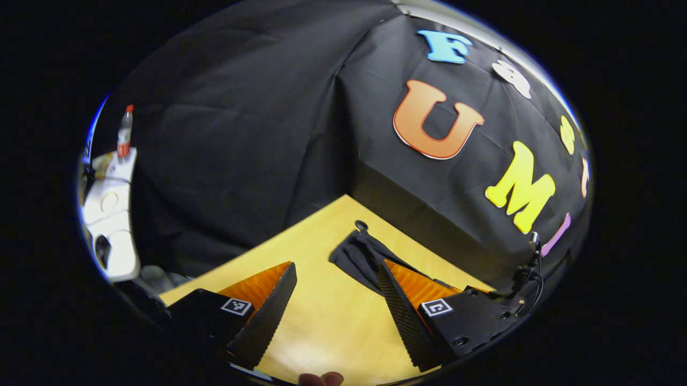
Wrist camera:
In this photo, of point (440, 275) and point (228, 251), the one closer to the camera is point (440, 275).
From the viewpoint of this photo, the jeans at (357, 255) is 0.48m away.
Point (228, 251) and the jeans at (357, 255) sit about 0.74m from each other.
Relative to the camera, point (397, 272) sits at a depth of 0.12m.
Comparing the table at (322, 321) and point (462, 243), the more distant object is point (462, 243).
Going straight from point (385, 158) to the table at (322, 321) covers 0.65m.
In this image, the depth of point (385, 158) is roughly 0.64m.
